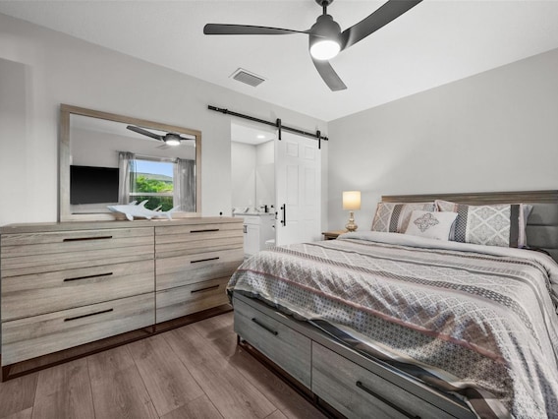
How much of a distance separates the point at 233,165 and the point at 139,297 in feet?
13.0

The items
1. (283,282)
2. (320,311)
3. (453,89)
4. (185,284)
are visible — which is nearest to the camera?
(320,311)

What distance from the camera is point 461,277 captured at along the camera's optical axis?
3.99 ft

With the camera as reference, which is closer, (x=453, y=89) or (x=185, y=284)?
(x=185, y=284)

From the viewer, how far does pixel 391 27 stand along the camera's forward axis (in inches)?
80.2

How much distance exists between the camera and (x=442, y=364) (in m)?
0.91

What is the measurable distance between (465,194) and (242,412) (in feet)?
9.63

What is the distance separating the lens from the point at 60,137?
2.23 meters

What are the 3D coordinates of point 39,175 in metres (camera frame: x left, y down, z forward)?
(1.90, -0.27, 2.16)

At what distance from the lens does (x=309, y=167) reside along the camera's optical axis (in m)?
4.14

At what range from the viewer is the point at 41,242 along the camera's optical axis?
1785 millimetres

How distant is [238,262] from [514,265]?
2207mm

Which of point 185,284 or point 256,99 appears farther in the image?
point 256,99

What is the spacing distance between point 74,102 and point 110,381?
219cm

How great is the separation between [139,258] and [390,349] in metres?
1.92

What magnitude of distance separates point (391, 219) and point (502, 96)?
1.66m

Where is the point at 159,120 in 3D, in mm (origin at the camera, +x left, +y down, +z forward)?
(1219, -914, 2732)

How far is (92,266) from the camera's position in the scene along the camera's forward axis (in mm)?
1958

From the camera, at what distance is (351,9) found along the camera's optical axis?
1.87m

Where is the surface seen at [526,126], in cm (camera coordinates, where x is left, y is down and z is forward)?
(-241, -81, 243)

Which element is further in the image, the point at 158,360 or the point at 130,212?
the point at 130,212

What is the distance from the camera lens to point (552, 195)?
2246 mm

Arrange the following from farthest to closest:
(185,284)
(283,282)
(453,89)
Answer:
(453,89)
(185,284)
(283,282)
